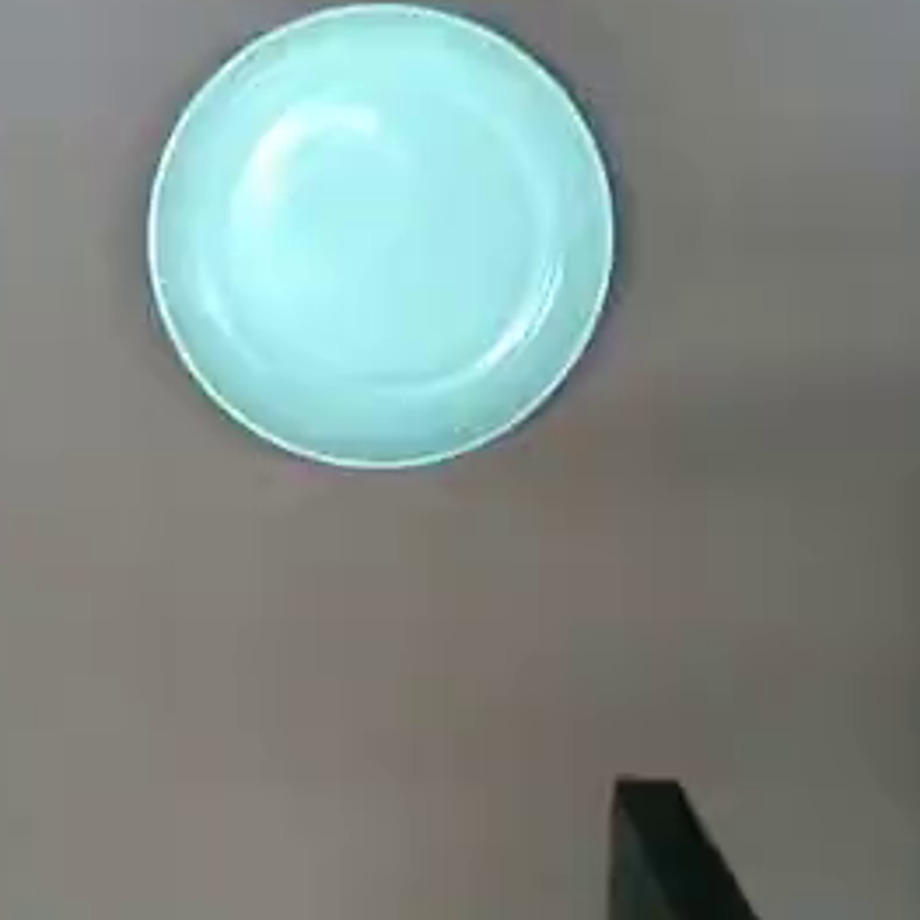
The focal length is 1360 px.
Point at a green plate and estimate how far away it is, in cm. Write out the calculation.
Pixel: (383, 201)
Endpoints: (153, 259), (609, 213)
Size in the image = √((609 − 153)² + (259 − 213)²) = 458 px
True size ≈ 19.7 cm
Depth = focal length × true size ÷ size in the image = 1360 × 19.7 ÷ 458 = 58.5 cm
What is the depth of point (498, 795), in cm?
64.5
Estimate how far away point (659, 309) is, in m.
0.604
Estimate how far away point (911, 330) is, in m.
0.599
